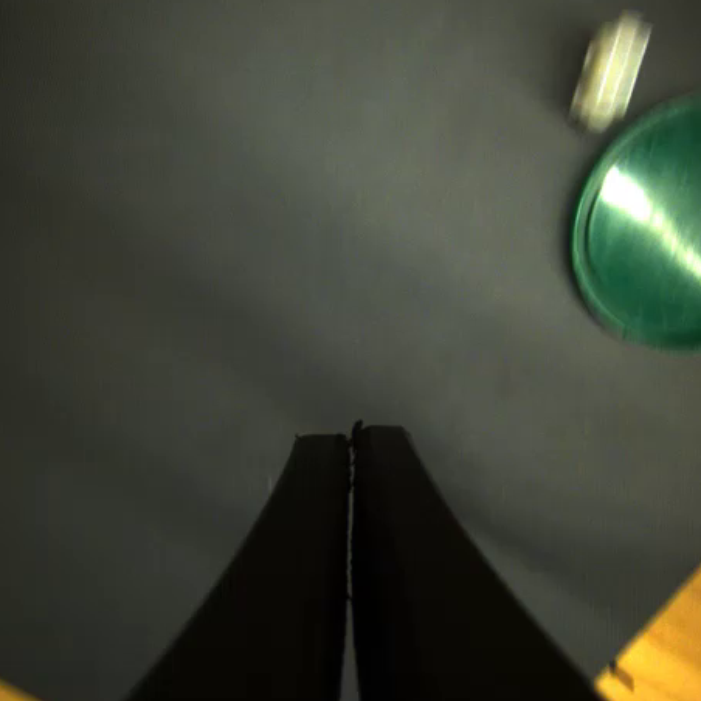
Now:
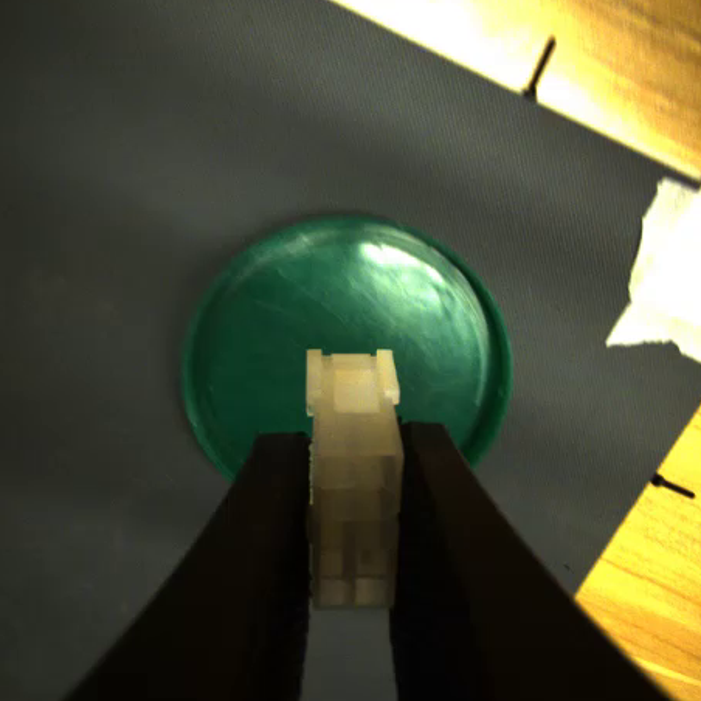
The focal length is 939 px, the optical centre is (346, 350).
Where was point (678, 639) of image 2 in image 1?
out of view
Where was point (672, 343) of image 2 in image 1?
out of view
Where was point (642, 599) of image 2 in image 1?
out of view
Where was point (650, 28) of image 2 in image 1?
out of view
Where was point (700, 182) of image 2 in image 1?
out of view
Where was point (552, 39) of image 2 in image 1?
out of view
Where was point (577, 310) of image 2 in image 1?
out of view
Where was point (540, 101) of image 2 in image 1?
out of view
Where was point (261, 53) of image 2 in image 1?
out of view
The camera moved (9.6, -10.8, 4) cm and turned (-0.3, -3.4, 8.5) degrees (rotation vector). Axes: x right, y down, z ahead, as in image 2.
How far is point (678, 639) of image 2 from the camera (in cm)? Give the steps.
Same point in image 1: out of view, so can't triangulate
Depth by eye ≈ 24.4 cm
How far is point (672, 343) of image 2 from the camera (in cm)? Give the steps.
Same point in image 1: out of view, so can't triangulate
Depth by eye ≈ 22.1 cm
